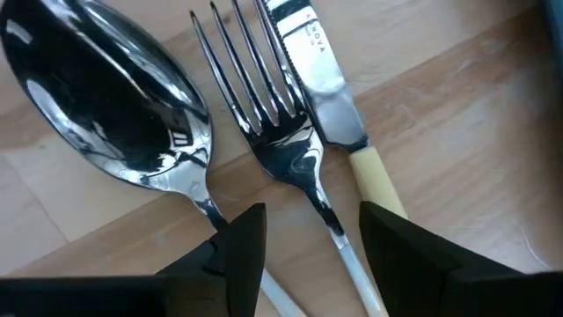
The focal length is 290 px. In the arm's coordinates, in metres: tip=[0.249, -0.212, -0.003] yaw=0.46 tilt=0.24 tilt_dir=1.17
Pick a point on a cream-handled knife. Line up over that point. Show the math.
Cream-handled knife: at (339, 114)
Where the gripper would land: (306, 206)
Gap right in the image ≈ 0.011 m
Gap up in the image ≈ 0.036 m
Image right, in the arm's axes = (cos(yaw), sin(yaw)) = (cos(0.46), sin(0.46)) = (0.896, 0.444)
Image up, in the arm's axes = (-sin(yaw), cos(yaw)) = (-0.444, 0.896)
Move = gap right × image right + gap up × image up = 0.011 × (0.896, 0.444) + 0.036 × (-0.444, 0.896) = (-0.006, 0.037) m
New position = tip + move = (0.249, -0.212) + (-0.006, 0.037) = (0.243, -0.175) m
Length of the move = √((-0.006)² + 0.037²) = 0.037 m
Already lined up (within 0.02 m)? 0.037 ≥ 0.02, so no
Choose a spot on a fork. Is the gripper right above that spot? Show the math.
Fork: at (263, 114)
Where the gripper would land: (306, 206)
Gap right in the image ≈ -0.018 m
Gap up in the image ≈ 0.037 m
Image right, in the arm's axes = (cos(yaw), sin(yaw)) = (cos(0.46), sin(0.46)) = (0.896, 0.444)
Image up, in the arm's axes = (-sin(yaw), cos(yaw)) = (-0.444, 0.896)
Move = gap right × image right + gap up × image up = -0.018 × (0.896, 0.444) + 0.037 × (-0.444, 0.896) = (-0.033, 0.025) m
New position = tip + move = (0.249, -0.212) + (-0.033, 0.025) = (0.216, -0.187) m
Length of the move = √((-0.033)² + 0.025²) = 0.041 m
Lined up (within 0.02 m)? 0.041 ≥ 0.02, so no
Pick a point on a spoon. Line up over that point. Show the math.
Spoon: at (114, 97)
Where the gripper would land: (306, 206)
Gap right in the image ≈ -0.063 m
Gap up in the image ≈ 0.042 m
Image right, in the arm's axes = (cos(yaw), sin(yaw)) = (cos(0.46), sin(0.46)) = (0.896, 0.444)
Image up, in the arm's axes = (-sin(yaw), cos(yaw)) = (-0.444, 0.896)
Move = gap right × image right + gap up × image up = -0.063 × (0.896, 0.444) + 0.042 × (-0.444, 0.896) = (-0.075, 0.010) m
New position = tip + move = (0.249, -0.212) + (-0.075, 0.010) = (0.174, -0.202) m
Length of the move = √((-0.075)² + 0.010²) = 0.076 m
Already lined up (within 0.02 m)? 0.076 ≥ 0.02, so no
